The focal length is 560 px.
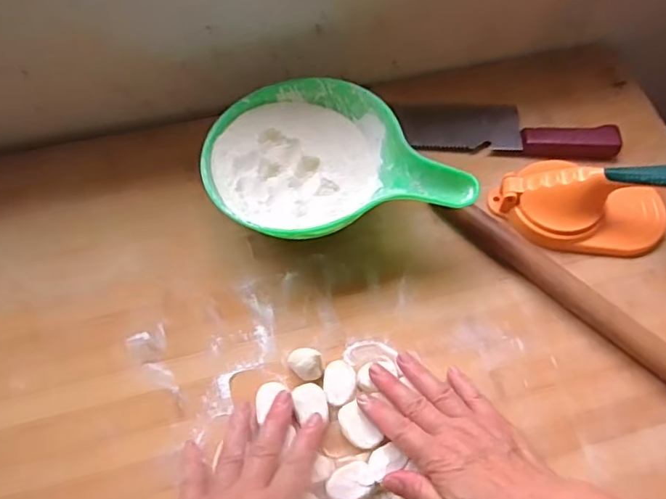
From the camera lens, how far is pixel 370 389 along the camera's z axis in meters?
0.436

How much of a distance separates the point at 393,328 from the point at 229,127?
9.36 inches

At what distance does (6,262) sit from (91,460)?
0.205 meters

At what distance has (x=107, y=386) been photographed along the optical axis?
467 mm

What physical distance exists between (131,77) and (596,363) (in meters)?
0.508

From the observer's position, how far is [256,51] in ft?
1.871

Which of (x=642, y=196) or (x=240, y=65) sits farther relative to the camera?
(x=240, y=65)

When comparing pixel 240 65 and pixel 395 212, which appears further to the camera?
pixel 240 65

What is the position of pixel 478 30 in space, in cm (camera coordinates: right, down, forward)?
(15.9, -23.6, 61.0)

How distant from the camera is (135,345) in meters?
0.481

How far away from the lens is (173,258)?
524 mm

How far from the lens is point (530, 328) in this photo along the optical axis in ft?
1.541

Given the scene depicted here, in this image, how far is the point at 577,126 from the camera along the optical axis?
56.1 centimetres

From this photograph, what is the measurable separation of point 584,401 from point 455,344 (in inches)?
4.50

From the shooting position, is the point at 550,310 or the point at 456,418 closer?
the point at 456,418

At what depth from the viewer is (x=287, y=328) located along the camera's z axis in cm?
48.1

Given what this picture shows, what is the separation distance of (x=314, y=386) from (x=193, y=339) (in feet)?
0.381

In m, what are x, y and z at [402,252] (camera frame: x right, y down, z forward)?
(0.065, 0.003, 0.509)

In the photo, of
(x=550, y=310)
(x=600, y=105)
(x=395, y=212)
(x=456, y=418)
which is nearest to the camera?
(x=456, y=418)

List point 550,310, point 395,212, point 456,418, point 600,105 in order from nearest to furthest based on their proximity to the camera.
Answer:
point 456,418, point 550,310, point 395,212, point 600,105

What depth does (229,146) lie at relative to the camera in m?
0.519

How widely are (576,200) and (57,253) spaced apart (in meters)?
0.470

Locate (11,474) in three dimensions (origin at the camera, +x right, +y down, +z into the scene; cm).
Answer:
(-24.2, 17.2, 43.4)
